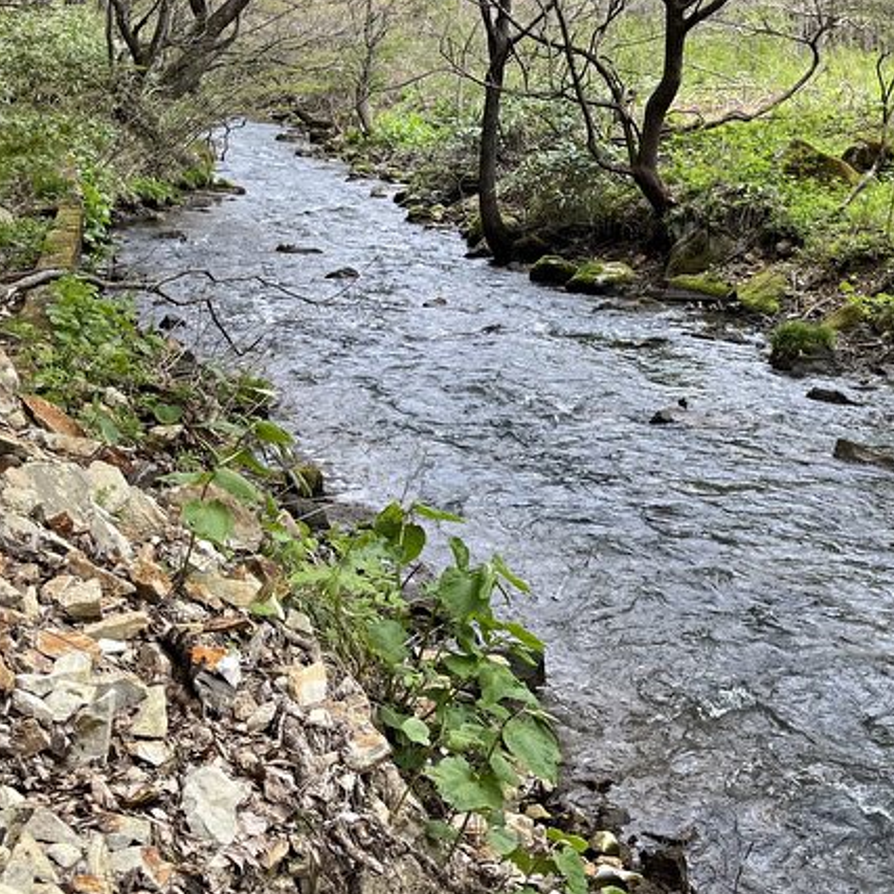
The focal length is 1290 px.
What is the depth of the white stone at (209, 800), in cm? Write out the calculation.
Endpoints: (212, 763), (212, 846)
Real size ≈ 17.4 cm
Size in the image = 846 − 763 = 83 px
Distance = focal length × real size ÷ size in the image = 1290 × 17.4 ÷ 83 = 270.4 cm
